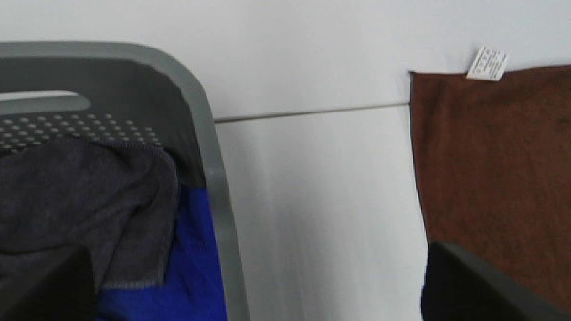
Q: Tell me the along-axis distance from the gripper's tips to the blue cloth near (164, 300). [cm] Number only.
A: 16.8
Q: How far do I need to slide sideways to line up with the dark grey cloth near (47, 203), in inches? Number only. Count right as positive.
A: -5.6
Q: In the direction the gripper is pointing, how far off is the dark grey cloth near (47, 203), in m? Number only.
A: 0.196
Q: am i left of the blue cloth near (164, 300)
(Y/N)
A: N
